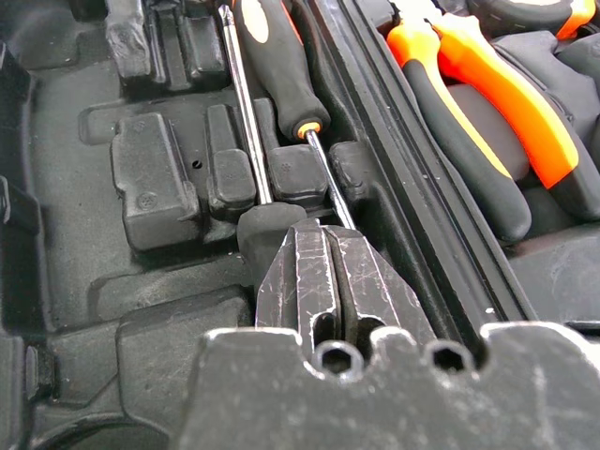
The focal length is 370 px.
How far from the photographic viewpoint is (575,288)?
111mm

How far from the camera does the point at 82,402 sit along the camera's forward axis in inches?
3.77

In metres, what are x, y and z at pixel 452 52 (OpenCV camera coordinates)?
(0.065, -0.071, 0.157)

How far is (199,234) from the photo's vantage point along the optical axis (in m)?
0.119

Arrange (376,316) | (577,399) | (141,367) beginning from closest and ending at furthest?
1. (577,399)
2. (376,316)
3. (141,367)

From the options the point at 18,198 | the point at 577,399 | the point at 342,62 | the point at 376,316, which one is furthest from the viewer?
the point at 342,62

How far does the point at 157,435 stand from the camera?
3.68 inches

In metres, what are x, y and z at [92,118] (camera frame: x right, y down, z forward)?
(-0.082, -0.041, 0.149)

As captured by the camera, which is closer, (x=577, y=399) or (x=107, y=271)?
(x=577, y=399)

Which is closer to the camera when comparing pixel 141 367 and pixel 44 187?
pixel 141 367

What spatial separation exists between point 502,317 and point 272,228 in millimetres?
68

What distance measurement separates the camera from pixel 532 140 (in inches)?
5.49

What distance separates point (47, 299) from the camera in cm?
11.5

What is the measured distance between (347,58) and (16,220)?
126mm

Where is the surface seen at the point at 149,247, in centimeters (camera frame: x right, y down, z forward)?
(-4.6, 0.8, 11.5)

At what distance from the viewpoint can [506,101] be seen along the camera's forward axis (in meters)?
0.147

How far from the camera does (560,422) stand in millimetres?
41

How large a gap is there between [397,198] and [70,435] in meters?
0.112

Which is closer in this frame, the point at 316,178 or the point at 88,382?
the point at 88,382

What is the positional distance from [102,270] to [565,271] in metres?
0.145

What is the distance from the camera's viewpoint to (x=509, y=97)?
146 mm

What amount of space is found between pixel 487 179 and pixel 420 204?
0.99 inches

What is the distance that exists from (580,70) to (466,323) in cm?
12.8
